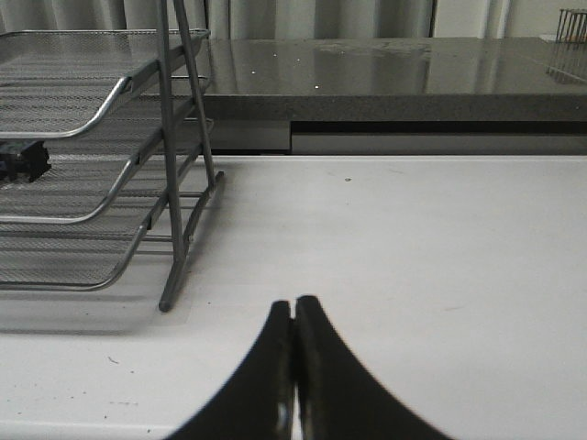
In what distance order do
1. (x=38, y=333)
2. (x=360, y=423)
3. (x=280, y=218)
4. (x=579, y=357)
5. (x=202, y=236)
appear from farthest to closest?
(x=280, y=218) > (x=202, y=236) > (x=38, y=333) > (x=579, y=357) > (x=360, y=423)

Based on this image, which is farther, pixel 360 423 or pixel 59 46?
pixel 59 46

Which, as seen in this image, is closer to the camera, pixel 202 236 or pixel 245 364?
pixel 245 364

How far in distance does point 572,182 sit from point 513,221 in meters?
0.155

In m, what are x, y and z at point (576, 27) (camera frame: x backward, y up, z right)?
(-1.086, 0.436, 0.683)

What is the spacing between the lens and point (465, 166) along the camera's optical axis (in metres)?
0.647

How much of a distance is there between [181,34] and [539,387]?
0.424 m

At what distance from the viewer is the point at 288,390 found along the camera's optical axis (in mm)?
75

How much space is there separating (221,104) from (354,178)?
223 mm

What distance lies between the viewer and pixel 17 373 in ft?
1.079

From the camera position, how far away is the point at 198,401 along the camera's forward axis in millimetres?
308

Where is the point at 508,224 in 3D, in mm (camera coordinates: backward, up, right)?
(-510, -17, 244)

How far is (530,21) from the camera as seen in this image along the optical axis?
3.729 feet

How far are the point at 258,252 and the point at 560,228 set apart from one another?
1.088ft

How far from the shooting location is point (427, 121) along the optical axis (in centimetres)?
66.6

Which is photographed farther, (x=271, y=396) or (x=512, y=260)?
(x=512, y=260)

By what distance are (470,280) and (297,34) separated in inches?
34.88

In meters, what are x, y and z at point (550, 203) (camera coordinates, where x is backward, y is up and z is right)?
(-0.552, 0.008, 0.315)

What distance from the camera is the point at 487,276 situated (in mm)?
424

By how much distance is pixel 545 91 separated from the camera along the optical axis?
0.642 m

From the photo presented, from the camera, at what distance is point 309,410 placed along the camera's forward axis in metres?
0.075

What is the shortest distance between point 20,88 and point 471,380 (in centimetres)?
45.3

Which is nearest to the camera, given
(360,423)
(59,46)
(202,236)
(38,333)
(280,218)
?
(360,423)
